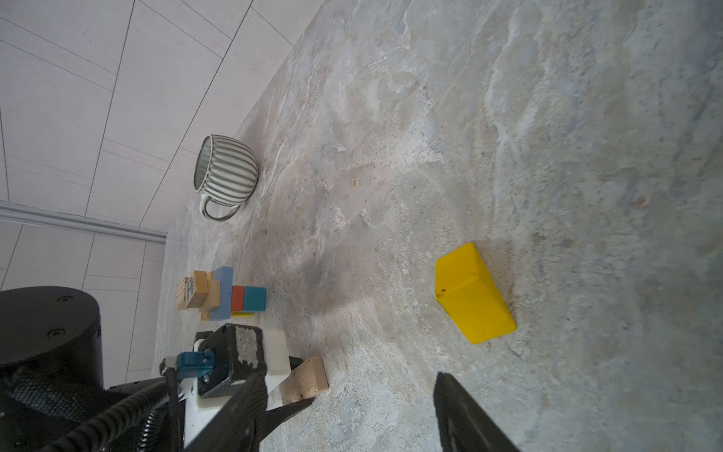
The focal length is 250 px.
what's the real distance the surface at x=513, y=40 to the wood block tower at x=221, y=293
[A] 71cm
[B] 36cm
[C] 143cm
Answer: B
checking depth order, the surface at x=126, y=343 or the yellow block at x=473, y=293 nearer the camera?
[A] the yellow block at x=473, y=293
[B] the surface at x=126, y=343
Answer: A
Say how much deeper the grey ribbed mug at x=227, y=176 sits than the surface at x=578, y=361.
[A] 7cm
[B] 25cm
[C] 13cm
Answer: B
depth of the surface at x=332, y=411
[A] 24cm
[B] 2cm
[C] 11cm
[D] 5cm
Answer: A
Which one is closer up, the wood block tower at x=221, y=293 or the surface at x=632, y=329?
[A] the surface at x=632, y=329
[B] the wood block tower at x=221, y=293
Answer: A
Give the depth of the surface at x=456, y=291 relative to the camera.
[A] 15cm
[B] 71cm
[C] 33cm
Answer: A
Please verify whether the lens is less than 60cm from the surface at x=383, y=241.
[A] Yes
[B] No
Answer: A
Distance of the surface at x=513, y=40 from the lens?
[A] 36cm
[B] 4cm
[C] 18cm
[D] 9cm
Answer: C
